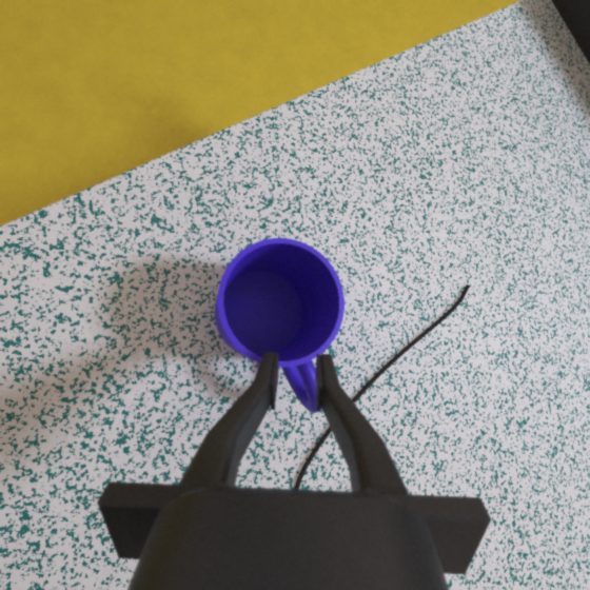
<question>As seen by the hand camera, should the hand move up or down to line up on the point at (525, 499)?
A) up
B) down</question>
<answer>B</answer>
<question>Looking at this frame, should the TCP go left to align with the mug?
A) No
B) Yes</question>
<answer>B</answer>
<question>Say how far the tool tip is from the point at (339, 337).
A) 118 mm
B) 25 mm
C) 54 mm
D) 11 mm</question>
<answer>A</answer>
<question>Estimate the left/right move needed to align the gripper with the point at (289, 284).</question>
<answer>Left: 9 mm.</answer>
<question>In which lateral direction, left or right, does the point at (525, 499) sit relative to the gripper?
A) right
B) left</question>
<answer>A</answer>
